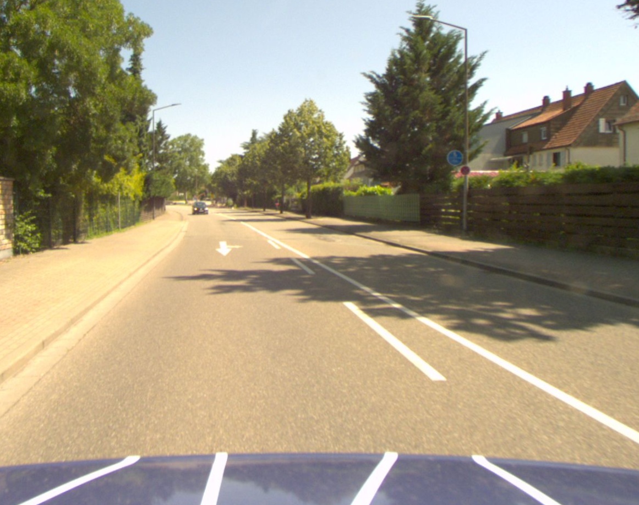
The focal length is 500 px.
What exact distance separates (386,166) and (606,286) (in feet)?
51.2

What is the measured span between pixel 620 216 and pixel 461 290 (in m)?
6.41

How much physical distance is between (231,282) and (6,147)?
785cm

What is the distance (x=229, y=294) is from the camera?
8.65m

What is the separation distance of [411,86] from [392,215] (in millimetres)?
7714

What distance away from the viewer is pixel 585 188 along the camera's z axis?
15.3 metres

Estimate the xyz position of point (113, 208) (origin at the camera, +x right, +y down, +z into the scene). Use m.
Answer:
(-9.88, -1.99, 22.24)

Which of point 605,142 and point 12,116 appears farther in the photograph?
point 605,142

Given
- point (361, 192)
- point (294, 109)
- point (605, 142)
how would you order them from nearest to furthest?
point (361, 192)
point (294, 109)
point (605, 142)

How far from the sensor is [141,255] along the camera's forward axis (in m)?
14.0

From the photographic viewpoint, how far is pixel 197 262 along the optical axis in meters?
13.1

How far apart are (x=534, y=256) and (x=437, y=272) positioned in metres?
4.34

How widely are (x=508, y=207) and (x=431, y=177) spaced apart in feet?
16.6

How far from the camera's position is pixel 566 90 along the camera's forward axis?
50.9 metres

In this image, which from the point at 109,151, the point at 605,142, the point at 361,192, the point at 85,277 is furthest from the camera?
the point at 605,142

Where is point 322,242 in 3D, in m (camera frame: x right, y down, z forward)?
(-0.10, -0.42, 19.70)

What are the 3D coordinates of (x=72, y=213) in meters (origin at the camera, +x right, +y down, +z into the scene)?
(-8.74, -1.30, 16.28)

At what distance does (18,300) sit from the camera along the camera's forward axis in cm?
736

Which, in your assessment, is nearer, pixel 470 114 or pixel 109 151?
pixel 109 151

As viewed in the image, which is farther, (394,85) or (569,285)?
(394,85)

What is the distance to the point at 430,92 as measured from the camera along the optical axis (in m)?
22.7

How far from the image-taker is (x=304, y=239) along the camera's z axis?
2096 centimetres

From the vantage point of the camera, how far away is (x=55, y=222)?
1468 centimetres
